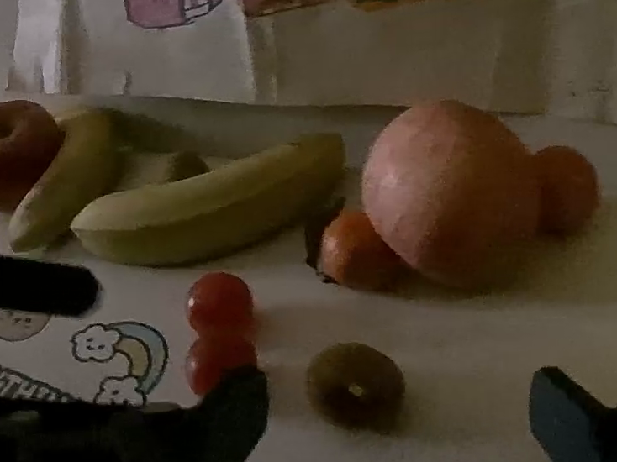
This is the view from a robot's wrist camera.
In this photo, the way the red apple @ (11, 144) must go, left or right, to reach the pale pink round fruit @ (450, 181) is right.
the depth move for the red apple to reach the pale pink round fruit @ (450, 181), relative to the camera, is closer
